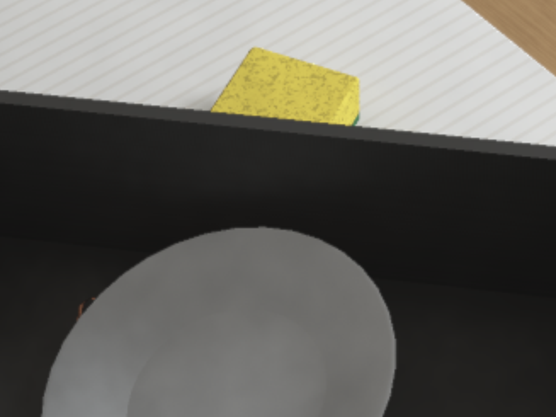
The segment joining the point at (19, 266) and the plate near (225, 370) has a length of 0.5 ft.
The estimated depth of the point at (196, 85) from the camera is 4.6 ft.
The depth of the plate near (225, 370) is 4.0 ft.
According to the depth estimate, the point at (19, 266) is 4.3 ft from the camera.
